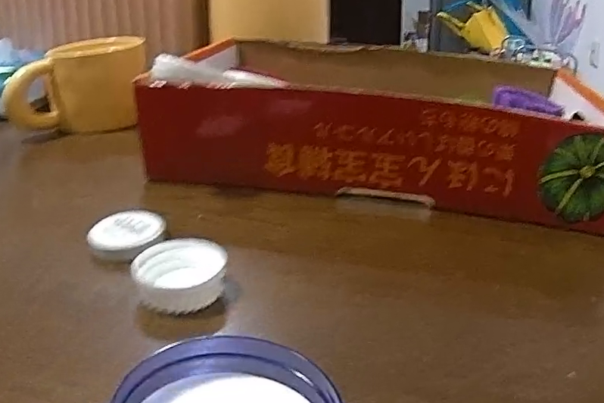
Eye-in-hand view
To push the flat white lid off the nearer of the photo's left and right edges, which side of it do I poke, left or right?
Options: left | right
right
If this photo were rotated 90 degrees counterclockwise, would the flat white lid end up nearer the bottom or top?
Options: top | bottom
bottom
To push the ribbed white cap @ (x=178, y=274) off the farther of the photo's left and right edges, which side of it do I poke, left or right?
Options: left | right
left
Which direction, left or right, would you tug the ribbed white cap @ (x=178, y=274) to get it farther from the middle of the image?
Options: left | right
left
